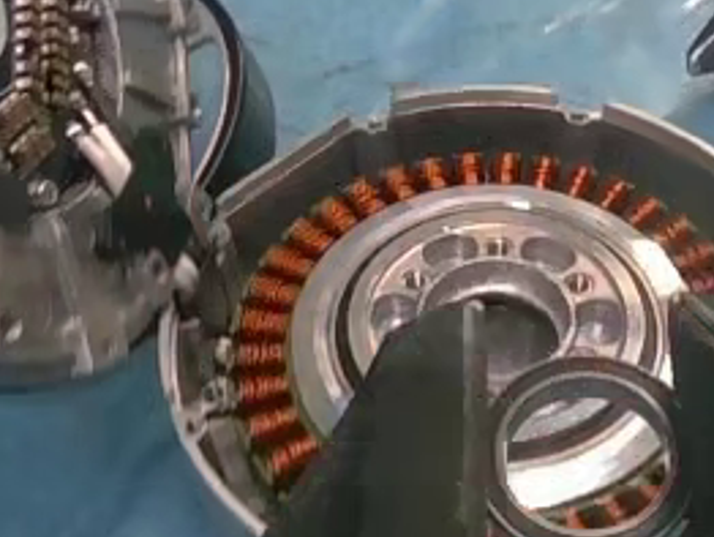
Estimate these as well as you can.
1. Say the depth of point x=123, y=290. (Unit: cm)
Looks like 14.6 cm.
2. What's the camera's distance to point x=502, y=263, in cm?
Depth: 16.1 cm.
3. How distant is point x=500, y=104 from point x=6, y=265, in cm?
Around 8.6 cm.
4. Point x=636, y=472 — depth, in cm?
13.5 cm, roughly.
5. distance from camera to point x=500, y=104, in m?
Close to 0.177 m.
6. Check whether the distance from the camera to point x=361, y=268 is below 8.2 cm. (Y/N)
N
